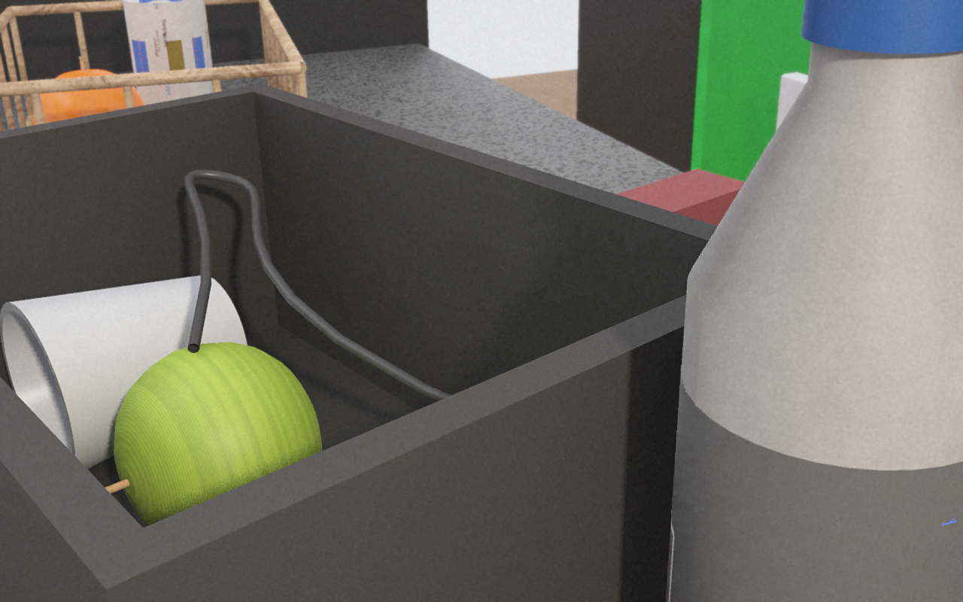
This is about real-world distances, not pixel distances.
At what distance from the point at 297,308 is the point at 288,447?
0.058 m

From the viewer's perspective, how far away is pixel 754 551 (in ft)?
0.670

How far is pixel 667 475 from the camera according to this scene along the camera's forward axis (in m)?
0.264

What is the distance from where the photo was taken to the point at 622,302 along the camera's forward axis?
332 mm

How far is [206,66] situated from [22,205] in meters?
0.433

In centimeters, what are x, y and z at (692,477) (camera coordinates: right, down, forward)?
(4.3, 3.6, 21.5)

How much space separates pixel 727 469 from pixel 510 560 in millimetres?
56

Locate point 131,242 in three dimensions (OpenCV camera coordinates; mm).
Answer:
(-153, -25, 462)

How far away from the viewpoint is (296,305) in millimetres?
374

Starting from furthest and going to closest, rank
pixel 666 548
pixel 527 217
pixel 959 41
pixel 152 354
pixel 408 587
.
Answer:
pixel 152 354
pixel 527 217
pixel 666 548
pixel 408 587
pixel 959 41

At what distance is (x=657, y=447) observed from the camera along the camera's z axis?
0.257 metres

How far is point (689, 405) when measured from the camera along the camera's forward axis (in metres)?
0.213

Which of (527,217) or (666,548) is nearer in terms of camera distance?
(666,548)

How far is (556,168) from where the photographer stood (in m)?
0.764

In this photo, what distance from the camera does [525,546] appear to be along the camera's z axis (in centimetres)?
23.4

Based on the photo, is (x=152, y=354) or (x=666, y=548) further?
(x=152, y=354)

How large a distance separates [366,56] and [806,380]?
102.0cm

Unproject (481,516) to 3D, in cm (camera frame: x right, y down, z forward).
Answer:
(0.0, 4.5, 22.1)

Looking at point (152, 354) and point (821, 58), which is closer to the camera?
point (821, 58)

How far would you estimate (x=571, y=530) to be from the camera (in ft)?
0.799

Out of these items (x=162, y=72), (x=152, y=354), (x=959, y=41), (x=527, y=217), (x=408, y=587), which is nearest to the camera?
(x=959, y=41)

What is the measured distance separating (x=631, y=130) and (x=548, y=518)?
3.049m

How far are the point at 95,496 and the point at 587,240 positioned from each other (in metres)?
0.188
